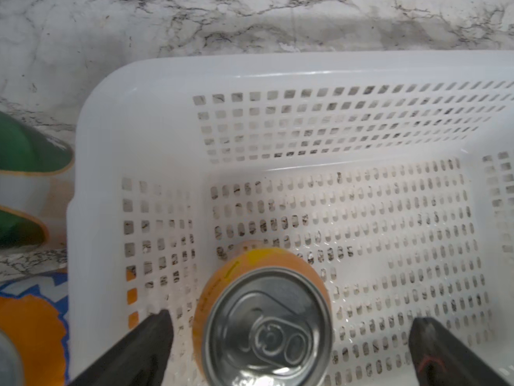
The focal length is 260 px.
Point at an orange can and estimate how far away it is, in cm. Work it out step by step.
Location: (261, 319)
Edges: (192, 323), (332, 327)
Size in pixels = sqrt((332 - 192)^2 + (327 - 323)^2) = 140 px
Real size ≈ 6.0 cm
Depth = focal length * real size / size in pixels = 260 * 6.0 / 140 = 11.1 cm
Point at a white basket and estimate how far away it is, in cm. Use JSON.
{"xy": [448, 176], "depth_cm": 27.2}
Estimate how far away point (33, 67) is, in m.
0.214
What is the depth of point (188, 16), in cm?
24.8
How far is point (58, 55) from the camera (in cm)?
22.0
